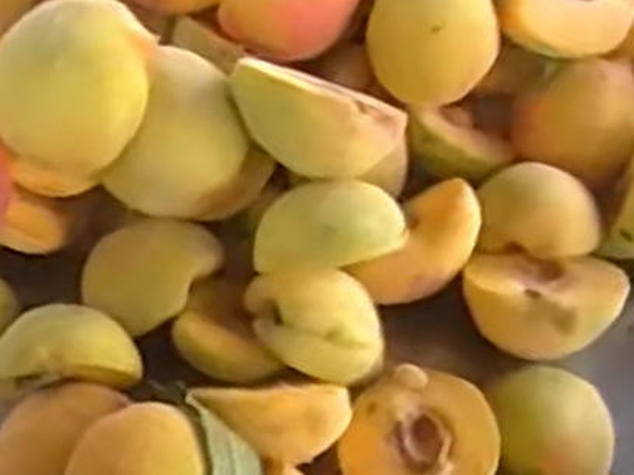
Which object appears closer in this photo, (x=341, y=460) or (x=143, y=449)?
(x=143, y=449)

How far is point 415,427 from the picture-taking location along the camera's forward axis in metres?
0.428

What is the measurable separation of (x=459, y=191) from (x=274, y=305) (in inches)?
3.73

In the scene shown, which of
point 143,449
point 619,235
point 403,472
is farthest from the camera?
point 619,235

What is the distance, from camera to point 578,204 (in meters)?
0.490

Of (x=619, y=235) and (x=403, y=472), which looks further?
(x=619, y=235)

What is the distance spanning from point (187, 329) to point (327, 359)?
5.9 centimetres

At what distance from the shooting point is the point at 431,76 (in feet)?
1.640

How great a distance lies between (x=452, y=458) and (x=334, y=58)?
207mm

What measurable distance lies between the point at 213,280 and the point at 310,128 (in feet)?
0.259

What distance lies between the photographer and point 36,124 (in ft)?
1.386

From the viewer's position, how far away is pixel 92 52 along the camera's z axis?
42.2cm

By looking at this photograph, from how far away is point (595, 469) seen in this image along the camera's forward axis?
0.444m

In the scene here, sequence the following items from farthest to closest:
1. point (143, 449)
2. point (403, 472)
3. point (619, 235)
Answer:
1. point (619, 235)
2. point (403, 472)
3. point (143, 449)

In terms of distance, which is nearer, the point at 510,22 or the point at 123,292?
the point at 123,292

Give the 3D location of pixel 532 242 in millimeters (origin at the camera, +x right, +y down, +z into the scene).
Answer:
(92, 3, 485)

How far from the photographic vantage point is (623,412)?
504 mm

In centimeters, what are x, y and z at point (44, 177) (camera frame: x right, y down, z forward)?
(-11.2, -2.5, 45.3)

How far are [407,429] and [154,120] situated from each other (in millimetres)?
156

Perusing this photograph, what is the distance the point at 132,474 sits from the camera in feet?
1.190

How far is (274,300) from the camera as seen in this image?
44.3 cm

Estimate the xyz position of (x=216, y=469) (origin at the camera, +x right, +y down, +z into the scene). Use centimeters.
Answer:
(-3.4, 7.8, 37.0)

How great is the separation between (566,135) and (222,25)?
0.165 meters
